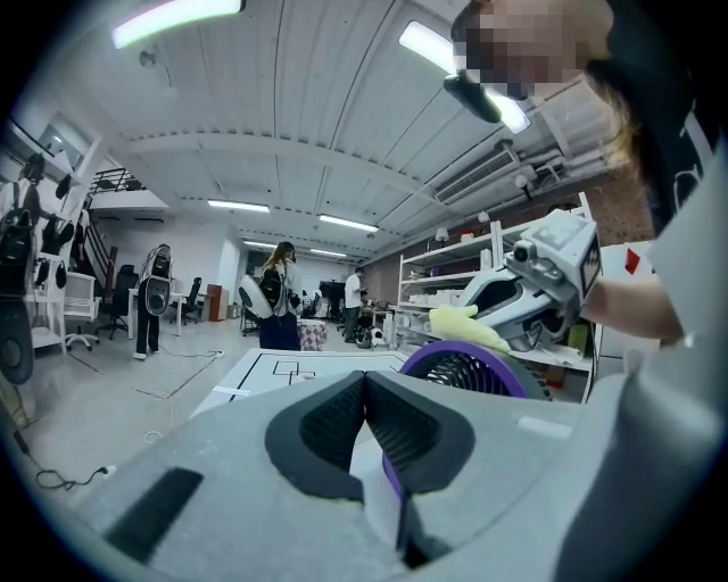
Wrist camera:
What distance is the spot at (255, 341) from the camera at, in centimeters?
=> 300.7 cm
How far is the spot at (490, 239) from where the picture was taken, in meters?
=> 1.765 m
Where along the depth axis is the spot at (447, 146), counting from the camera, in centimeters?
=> 165.3 cm
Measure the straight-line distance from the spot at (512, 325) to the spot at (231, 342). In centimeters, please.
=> 375.1 cm
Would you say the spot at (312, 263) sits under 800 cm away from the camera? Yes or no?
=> yes
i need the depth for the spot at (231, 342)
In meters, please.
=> 2.641 m
